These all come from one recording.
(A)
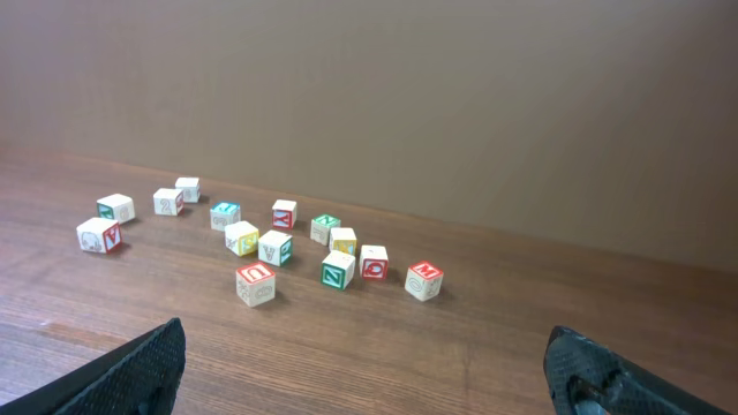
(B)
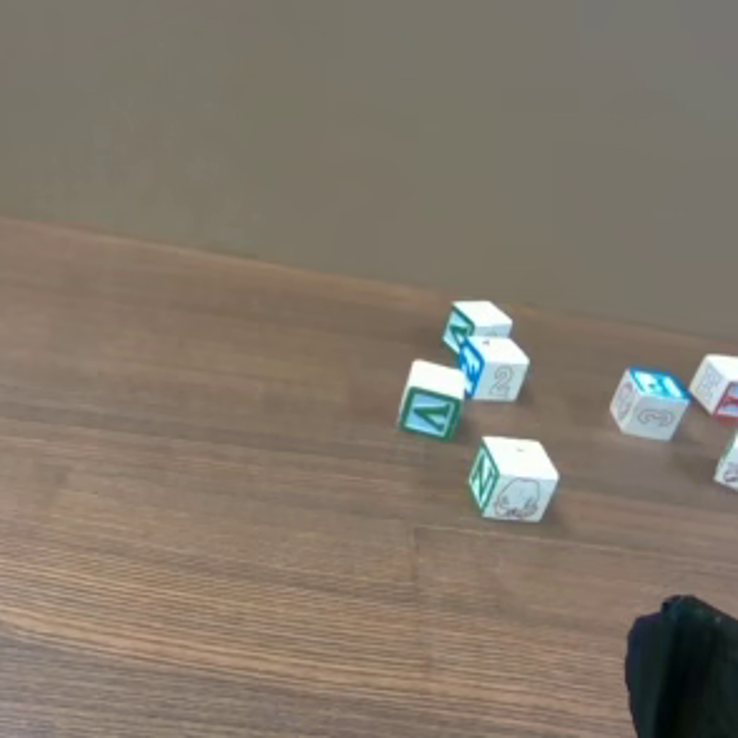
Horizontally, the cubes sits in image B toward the right.
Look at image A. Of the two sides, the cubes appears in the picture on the left.
